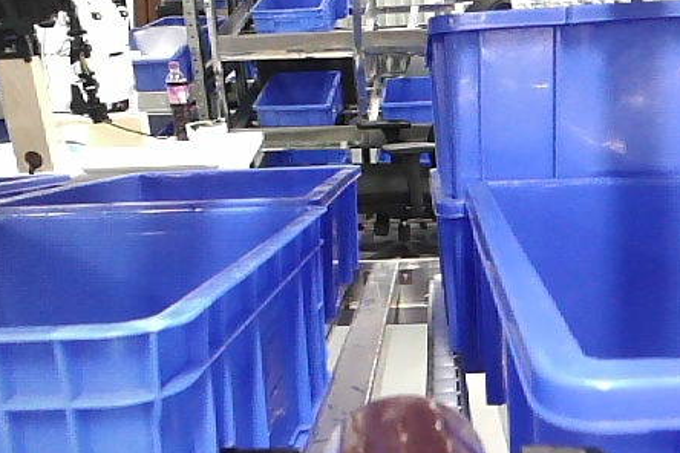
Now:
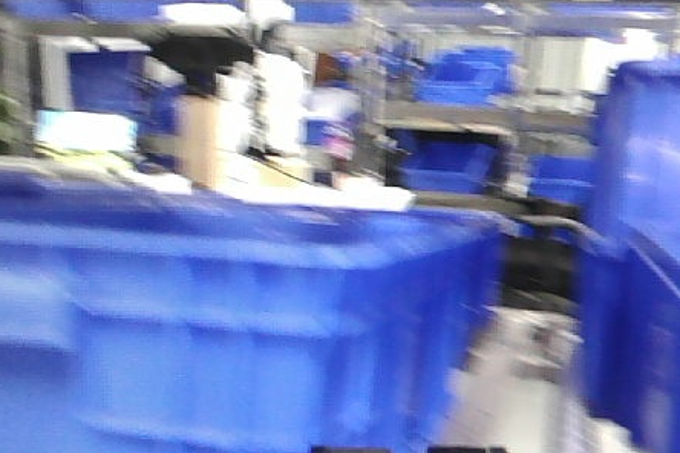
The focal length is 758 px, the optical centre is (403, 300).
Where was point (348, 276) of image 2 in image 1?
[164, 335]
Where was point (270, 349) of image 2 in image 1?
[101, 422]
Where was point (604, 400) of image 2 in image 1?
[466, 347]
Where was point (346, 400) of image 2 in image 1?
[195, 444]
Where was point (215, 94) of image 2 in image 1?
[30, 51]
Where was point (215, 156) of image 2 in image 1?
[42, 122]
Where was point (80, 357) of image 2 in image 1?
out of view
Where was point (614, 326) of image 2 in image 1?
[467, 278]
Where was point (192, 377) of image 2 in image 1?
out of view
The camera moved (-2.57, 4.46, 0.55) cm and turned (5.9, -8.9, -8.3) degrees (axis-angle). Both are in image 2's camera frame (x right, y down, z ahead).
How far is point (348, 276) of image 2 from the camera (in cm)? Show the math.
Same point in image 1: (164, 335)
Lens distortion: small
With the camera's turn undone = (164, 335) rotated by (-5.9, 8.9, 8.3) degrees = (279, 385)
Parallax in y = 385 − 276 = 109 px
Pixels from centre = 385 − 300 = 85 px
Depth = (focal length × move down − pixels from centre × move ahead) / parallax = (758 × 4.46 − 85 × 0.55) / 109 = (3380.68 − 46.75) / 109 = 3333.93 / 109 = 30.6 cm
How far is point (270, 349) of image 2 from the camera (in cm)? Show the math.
Same point in image 1: (101, 422)
Lens distortion: small
With the camera's turn undone = (101, 422) rotated by (-5.9, 8.9, 8.3) degrees = (207, 460)
Parallax in y = 460 − 349 = 111 px
Pixels from centre = 460 − 300 = 160 px
Depth = (focal length × move down − pixels from centre × move ahead) / parallax = (758 × 4.46 − 160 × 0.55) / 111 = (3380.68 − 88) / 111 = 3292.68 / 111 = 29.7 cm
